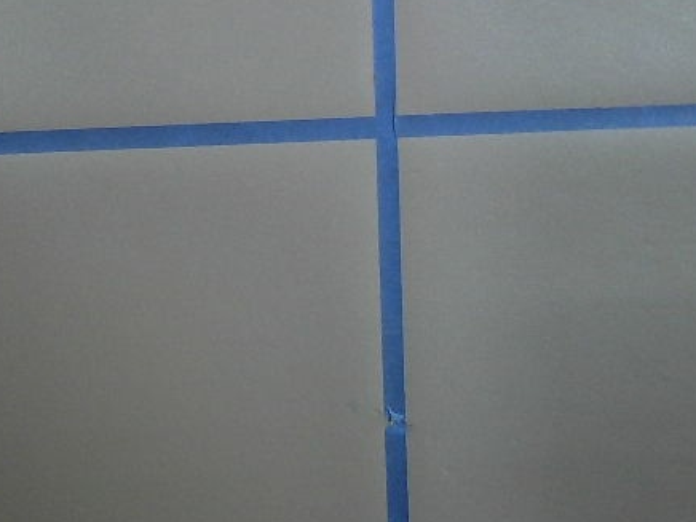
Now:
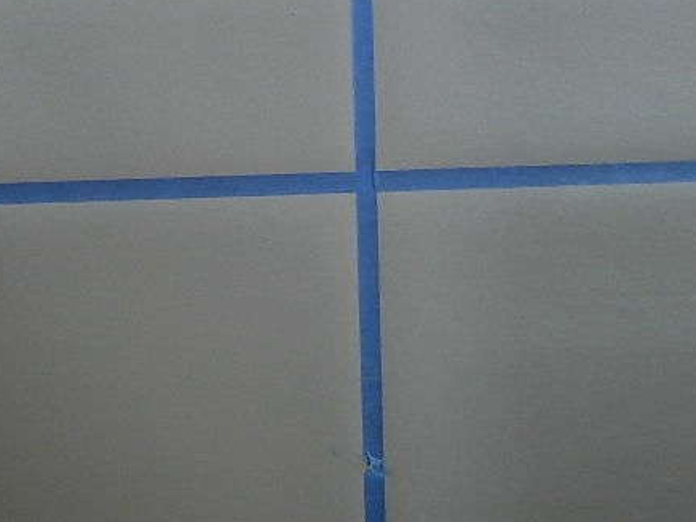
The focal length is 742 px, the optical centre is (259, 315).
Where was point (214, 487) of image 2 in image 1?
[231, 445]
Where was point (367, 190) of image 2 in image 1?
[388, 136]
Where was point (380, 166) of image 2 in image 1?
[401, 111]
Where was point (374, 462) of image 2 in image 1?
[395, 417]
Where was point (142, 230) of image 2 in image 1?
[154, 180]
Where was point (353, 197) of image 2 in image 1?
[373, 143]
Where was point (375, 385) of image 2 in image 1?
[396, 338]
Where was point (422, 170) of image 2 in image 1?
[444, 114]
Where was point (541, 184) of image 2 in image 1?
[568, 128]
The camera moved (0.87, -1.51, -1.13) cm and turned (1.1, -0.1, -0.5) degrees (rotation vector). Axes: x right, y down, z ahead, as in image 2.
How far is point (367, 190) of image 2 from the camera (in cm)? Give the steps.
Match in image 1: (388, 136)
Lens distortion: small
With the camera's turn undone = (388, 136) rotated by (-1.1, 0.1, 0.5) degrees = (390, 152)
Parallax in y = 152 - 190 = -38 px
Pixels from centre = 152 - 315 = -163 px
Depth = (focal length · move down - pixels from centre · move ahead) / parallax = (742 · (-1.51) - (-163) · (-1.13)) / (-38) = (-1120.42 - 184.19) / (-38) = -1304.61 / (-38) = 34.3 cm
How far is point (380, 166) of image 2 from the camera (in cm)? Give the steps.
Match in image 1: (401, 111)
Lens distortion: small
With the camera's turn undone = (401, 111) rotated by (-1.1, 0.1, 0.5) degrees = (403, 127)
Parallax in y = 127 - 166 = -39 px
Pixels from centre = 127 - 315 = -188 px
Depth = (focal length · move down - pixels from centre · move ahead) / parallax = (742 · (-1.51) - (-188) · (-1.13)) / (-39) = (-1120.42 - 212.44) / (-39) = -1332.86 / (-39) = 34.2 cm
